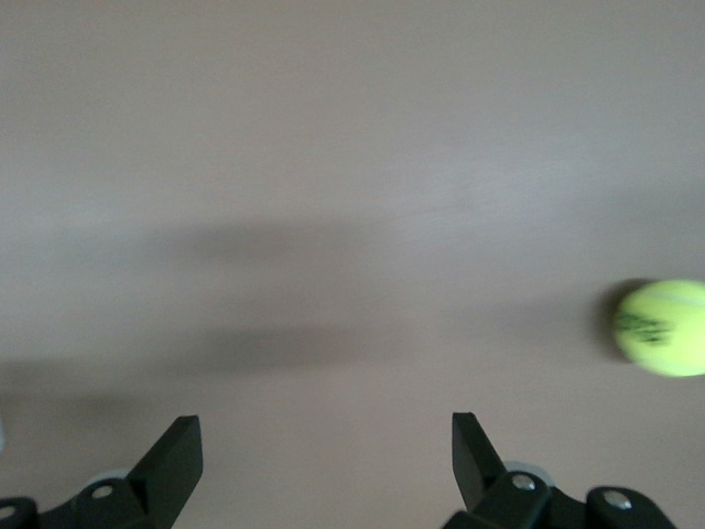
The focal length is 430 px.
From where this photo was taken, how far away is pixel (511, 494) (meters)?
The z-distance from the camera to pixel (511, 494) is 0.100 m.

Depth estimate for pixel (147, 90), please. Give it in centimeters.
Pixel (147, 90) has a depth from the camera of 32.3 cm.

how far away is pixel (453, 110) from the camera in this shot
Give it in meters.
The z-distance from the camera to pixel (453, 110) is 0.322 m.

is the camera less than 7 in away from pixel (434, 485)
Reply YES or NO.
NO

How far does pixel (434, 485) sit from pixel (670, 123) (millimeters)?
In the real scene, pixel (670, 123) and pixel (434, 485) are separated by 342 mm, point to point.

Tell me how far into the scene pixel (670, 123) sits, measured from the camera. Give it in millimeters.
Pixel (670, 123) appears at a camera distance of 322 mm.

